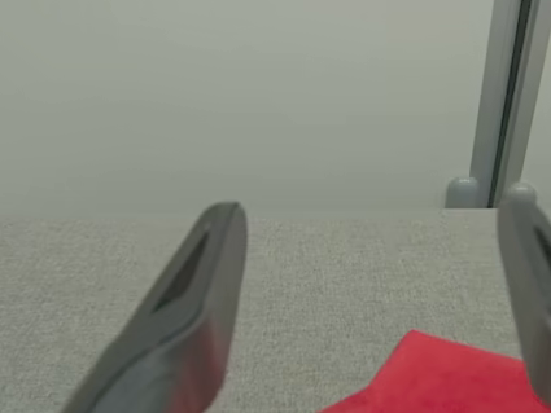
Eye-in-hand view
camera proximity the surface at [88, 132] vs the surface at [16, 372] - The surface at [16, 372]
camera depth of the surface at [174, 333] - 8.1 cm
distance from camera to the surface at [541, 184] - 72.6 cm
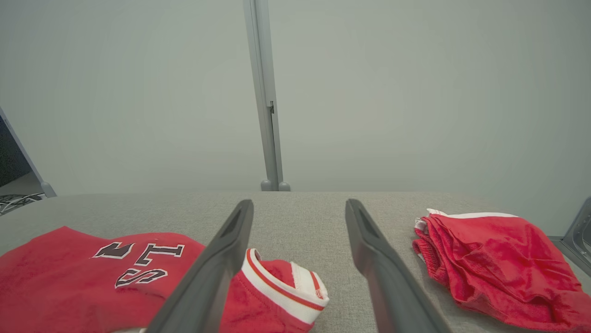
camera proximity the surface at [471, 254] vs the surface at [385, 22] - The surface at [471, 254]
camera depth of the surface at [501, 275] - 21.0 cm
distance from camera to the surface at [344, 133] - 67.6 cm
